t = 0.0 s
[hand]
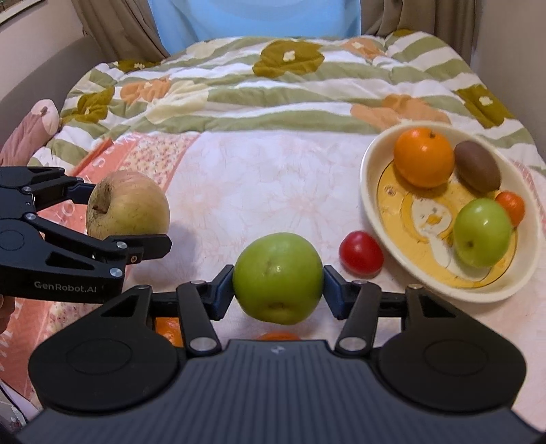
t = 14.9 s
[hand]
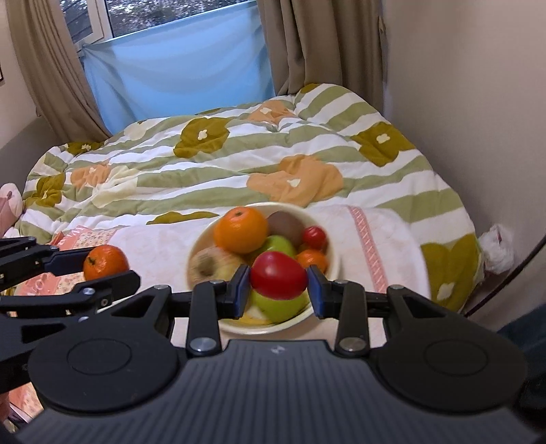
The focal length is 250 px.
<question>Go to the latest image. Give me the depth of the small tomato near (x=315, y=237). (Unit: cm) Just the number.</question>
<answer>31.1</answer>
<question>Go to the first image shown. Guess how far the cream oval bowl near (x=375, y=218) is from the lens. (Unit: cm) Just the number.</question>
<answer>17.7</answer>
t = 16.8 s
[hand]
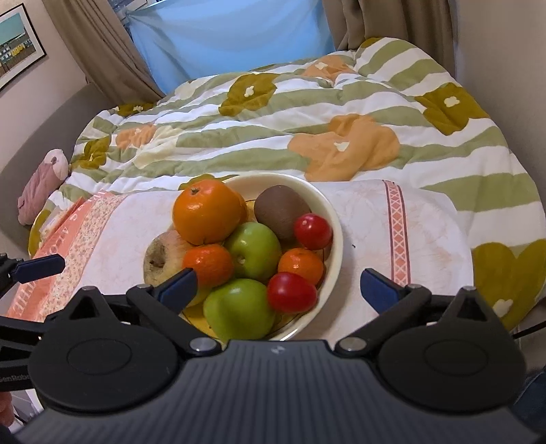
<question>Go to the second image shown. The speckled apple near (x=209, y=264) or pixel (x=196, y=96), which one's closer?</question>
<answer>speckled apple near (x=209, y=264)</answer>
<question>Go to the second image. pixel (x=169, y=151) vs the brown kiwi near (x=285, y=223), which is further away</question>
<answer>pixel (x=169, y=151)</answer>
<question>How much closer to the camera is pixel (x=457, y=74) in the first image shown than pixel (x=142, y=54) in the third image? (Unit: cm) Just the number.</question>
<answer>61.2</answer>
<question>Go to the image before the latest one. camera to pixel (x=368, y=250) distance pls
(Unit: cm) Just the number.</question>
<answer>33.7</answer>
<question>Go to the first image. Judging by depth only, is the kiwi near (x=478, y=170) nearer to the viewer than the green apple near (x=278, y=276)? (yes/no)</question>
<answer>No</answer>
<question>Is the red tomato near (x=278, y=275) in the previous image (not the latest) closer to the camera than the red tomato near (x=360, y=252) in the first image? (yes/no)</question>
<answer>Yes</answer>
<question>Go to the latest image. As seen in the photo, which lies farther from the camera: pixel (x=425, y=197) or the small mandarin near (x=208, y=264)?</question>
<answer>pixel (x=425, y=197)</answer>
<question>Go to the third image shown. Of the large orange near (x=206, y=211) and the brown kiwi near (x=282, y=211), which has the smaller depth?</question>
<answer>large orange</answer>
